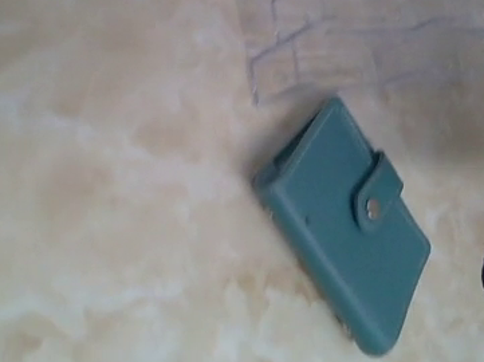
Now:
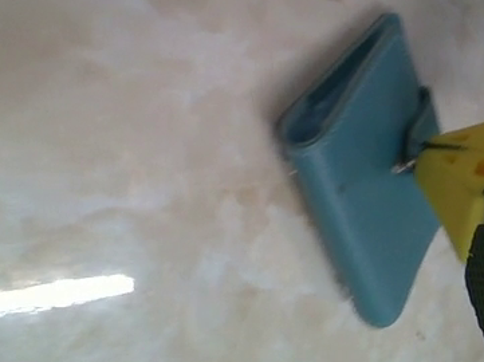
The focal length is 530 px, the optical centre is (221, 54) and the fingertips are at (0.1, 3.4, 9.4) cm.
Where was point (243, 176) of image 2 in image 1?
[240, 267]
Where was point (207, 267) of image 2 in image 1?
[224, 344]
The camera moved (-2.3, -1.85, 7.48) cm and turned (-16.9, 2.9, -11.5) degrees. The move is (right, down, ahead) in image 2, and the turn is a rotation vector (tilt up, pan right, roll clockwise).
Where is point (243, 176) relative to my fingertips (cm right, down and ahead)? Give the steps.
Same point in image 1: (240, 267)
Lens distortion: small
Without the rotation = (240, 267) rotated by (16.9, -2.9, 11.5) degrees = (188, 98)
Shift in y = 98 - 176 = -78 px
Pixels from centre = 98 - 54 = 44 px
Depth = (focal length * move down - pixels from centre * move ahead) / shift = (530 * (-1.85) - 44 * 7.48) / (-78) = (-980.5 - 329.12) / (-78) = -1309.62 / (-78) = 16.8 cm
Right of the camera = (x - centre x) * depth / focal length = (243 - 221) * 16.8 / 530 = 0.7 cm
Down from the camera = (y - centre y) * depth / focal length = (176 - 54) * 16.8 / 530 = 3.9 cm
From the fingertips = (right, down, depth) - fingertips = (0.7, 3.9, 16.8) - (0.1, 3.4, 9.4) = (0.6, 0.5, 7.4) cm
Between the fingers? no
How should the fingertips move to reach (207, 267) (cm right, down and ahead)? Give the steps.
Same point in image 1: (224, 344)
Lens distortion: small
Without the rotation = (224, 344) rotated by (16.9, -2.9, 11.5) degrees = (161, 159)
Shift in y = 159 - 267 = -108 px
Pixels from centre = 159 - 54 = 105 px
Depth = (focal length * move down - pixels from centre * move ahead) / shift = (530 * (-1.85) - 105 * 7.48) / (-108) = (-980.5 - 785.4) / (-108) = -1765.9 / (-108) = 16.4 cm
Right of the camera = (x - centre x) * depth / focal length = (207 - 221) * 16.4 / 530 = -0.4 cm
Down from the camera = (y - centre y) * depth / focal length = (267 - 54) * 16.4 / 530 = 6.6 cm
From the fingertips = (right, down, depth) - fingertips = (-0.4, 6.6, 16.4) - (0.1, 3.4, 9.4) = (-0.5, 3.2, 7.0) cm
Between the fingers? no
